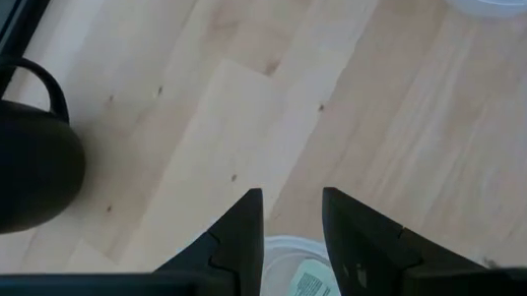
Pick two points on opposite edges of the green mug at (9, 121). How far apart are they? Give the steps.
True size ≈ 12.6 cm
Endpoints: (9, 56), (9, 232)
Size in pixels = 232 - 56 = 176 px
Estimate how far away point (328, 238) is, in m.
0.097
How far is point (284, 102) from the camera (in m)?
0.251
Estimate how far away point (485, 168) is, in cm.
20.9
